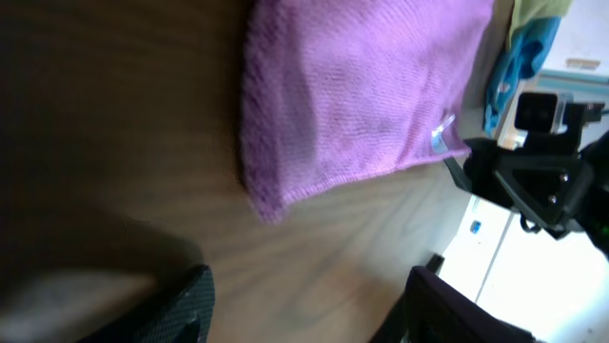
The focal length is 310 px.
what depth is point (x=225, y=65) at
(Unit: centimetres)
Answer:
The camera is 8.1 cm from point (x=225, y=65).
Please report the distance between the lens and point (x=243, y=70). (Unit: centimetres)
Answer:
Maybe 8.6 cm.
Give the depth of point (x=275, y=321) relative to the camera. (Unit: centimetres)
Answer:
15.4 cm from the camera.
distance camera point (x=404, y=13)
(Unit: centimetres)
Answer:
14.2 cm, roughly.
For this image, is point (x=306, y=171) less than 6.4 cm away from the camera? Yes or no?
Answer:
no
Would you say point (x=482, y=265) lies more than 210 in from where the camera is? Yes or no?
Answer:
no
